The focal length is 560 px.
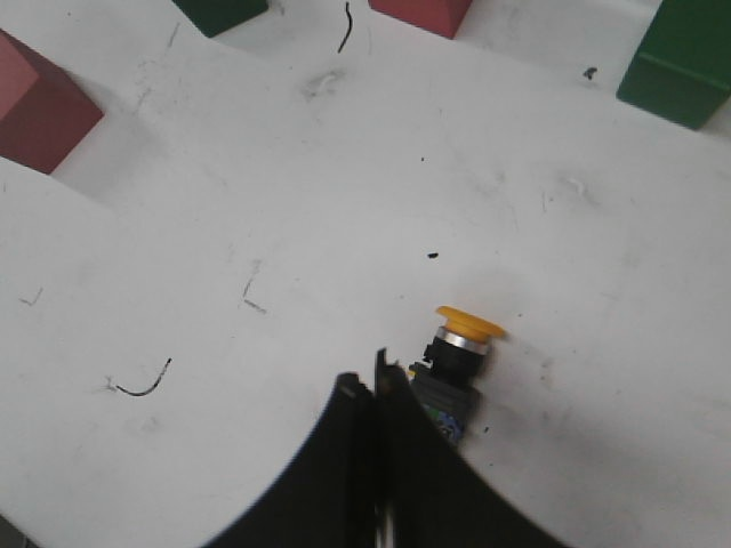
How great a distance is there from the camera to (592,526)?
295 millimetres

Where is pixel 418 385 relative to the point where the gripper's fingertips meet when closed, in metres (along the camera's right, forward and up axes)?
(0.027, 0.180, -0.034)

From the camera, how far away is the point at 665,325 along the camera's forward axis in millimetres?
299

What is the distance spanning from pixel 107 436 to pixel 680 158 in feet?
1.244

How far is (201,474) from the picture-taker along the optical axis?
0.347 m

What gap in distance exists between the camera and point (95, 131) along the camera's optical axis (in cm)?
39.6

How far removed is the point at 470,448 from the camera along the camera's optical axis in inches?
12.40

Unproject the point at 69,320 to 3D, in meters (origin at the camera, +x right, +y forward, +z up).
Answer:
(-0.197, 0.381, -0.040)

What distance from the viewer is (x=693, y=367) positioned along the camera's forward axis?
0.963ft

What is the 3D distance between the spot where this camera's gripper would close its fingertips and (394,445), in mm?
33

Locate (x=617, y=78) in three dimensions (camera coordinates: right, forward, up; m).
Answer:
(0.144, 0.319, 0.103)

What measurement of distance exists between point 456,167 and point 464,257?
5.4cm

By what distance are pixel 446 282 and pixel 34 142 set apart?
0.924ft

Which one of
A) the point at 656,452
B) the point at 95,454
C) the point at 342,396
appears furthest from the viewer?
the point at 95,454

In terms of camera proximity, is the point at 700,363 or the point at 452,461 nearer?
the point at 452,461

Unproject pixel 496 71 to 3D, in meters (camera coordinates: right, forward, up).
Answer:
(0.080, 0.335, 0.112)

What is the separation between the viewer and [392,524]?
0.260 feet

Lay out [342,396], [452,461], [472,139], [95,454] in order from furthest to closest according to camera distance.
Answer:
[95,454] → [472,139] → [342,396] → [452,461]

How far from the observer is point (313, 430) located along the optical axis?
0.089 m

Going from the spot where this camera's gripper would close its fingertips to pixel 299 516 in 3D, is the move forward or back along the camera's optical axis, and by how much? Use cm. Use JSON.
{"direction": "back", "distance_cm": 4.9}

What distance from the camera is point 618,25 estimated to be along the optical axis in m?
0.322

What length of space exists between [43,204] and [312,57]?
21.5 centimetres

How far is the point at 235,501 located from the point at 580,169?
11.02 inches

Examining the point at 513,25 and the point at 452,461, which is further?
the point at 513,25

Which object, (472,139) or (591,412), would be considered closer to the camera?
(591,412)

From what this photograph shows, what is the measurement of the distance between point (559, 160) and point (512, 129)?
32mm

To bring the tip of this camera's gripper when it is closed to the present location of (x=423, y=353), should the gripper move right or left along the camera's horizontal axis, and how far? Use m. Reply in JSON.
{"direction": "right", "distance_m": 0.033}
